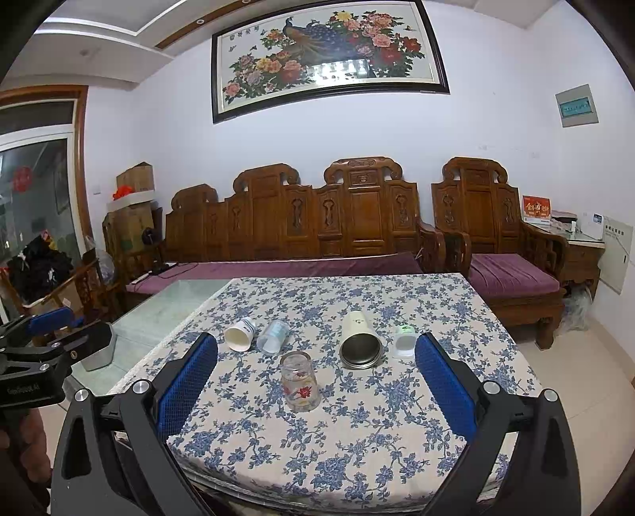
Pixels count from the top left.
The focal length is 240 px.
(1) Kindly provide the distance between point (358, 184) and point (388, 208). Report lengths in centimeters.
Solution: 25.7 centimeters
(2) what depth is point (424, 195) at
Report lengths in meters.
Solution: 1.483 meters
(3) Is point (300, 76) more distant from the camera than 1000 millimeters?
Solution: yes
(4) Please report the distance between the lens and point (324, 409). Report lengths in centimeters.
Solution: 39.0 centimeters
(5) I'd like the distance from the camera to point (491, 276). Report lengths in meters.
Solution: 0.964 meters
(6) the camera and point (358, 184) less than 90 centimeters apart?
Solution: no
